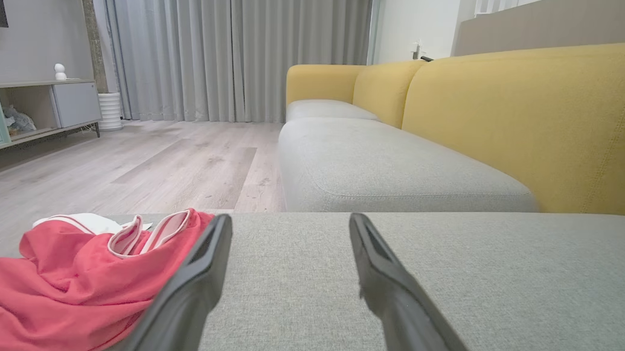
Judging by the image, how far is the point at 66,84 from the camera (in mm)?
2128

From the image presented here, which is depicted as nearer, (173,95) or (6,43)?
(6,43)

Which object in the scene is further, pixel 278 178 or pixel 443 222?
pixel 278 178

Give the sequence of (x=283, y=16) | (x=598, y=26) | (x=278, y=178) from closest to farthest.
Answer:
1. (x=598, y=26)
2. (x=278, y=178)
3. (x=283, y=16)

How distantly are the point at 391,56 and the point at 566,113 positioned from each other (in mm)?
2295

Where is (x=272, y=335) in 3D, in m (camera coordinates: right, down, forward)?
(-0.031, 0.126, 0.221)

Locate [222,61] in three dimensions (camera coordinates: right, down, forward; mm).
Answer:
(-1060, -1345, 3496)

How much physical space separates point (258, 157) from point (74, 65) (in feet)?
7.140

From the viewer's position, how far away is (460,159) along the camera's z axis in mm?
913

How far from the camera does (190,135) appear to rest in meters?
2.799

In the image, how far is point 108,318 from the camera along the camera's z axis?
184mm

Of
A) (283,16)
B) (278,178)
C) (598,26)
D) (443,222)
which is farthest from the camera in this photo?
(283,16)

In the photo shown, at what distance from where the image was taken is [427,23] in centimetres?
213.8

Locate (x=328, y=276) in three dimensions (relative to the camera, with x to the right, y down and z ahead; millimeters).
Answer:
(16, 102, 292)

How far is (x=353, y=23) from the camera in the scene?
3.547 metres

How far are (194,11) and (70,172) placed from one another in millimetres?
2477

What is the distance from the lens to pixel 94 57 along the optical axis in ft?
8.888

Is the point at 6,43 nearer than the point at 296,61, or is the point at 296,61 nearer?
the point at 6,43

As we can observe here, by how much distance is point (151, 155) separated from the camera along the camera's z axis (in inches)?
81.98

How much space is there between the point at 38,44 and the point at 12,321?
10.367 feet

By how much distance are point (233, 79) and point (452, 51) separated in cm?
251.1

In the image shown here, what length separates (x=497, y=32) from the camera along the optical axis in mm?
1464

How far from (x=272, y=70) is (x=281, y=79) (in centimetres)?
14.3
